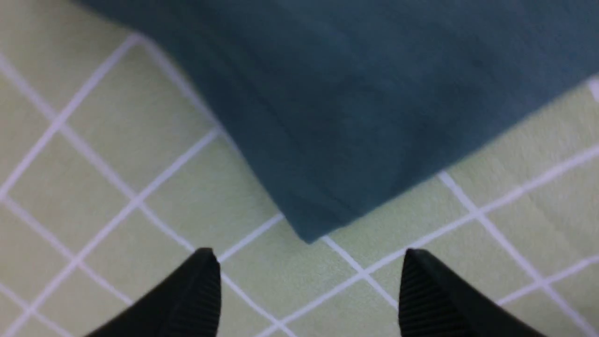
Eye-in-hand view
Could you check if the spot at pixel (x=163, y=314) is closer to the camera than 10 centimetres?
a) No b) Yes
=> b
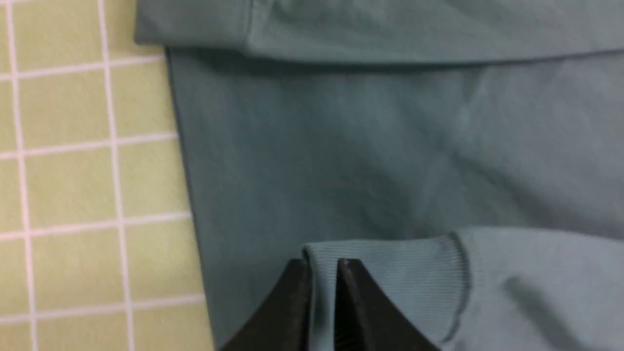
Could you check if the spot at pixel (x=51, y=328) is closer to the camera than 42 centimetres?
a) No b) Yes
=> b
